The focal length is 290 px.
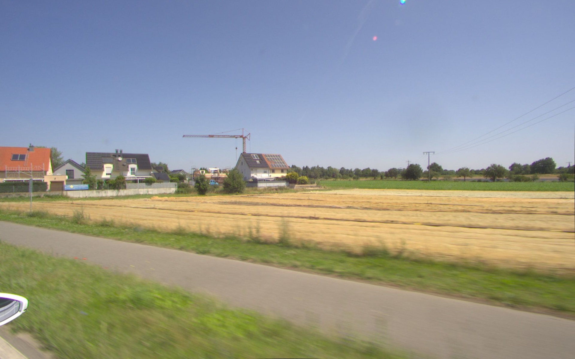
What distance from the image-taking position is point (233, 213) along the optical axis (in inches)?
922

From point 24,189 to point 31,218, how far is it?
5455 centimetres

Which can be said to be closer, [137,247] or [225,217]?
[137,247]

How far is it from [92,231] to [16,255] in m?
5.57

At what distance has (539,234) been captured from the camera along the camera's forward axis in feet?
39.8

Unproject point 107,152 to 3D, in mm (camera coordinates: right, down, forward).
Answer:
(-47731, -8313, 78061)

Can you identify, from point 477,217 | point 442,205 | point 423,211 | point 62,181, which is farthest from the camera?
point 62,181

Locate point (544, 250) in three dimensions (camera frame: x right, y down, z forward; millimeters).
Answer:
(7520, 1848, 8636)

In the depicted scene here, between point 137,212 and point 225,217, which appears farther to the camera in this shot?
point 137,212

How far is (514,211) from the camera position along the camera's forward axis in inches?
923

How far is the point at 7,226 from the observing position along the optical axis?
45.8 ft

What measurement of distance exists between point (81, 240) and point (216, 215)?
11.2 metres

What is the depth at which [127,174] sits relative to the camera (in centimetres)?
7602

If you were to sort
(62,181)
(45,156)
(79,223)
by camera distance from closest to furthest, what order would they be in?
(79,223)
(62,181)
(45,156)

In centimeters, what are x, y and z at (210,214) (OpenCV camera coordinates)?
(-592, 215, 2252)

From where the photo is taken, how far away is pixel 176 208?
28696mm

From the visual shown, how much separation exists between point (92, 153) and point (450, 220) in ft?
277

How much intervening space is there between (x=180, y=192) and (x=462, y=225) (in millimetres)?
66344

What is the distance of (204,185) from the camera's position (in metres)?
67.8

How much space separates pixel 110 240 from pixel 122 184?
207ft

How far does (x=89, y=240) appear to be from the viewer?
33.7 feet

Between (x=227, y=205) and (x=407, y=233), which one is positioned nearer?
(x=407, y=233)

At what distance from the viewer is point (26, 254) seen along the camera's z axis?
266 inches
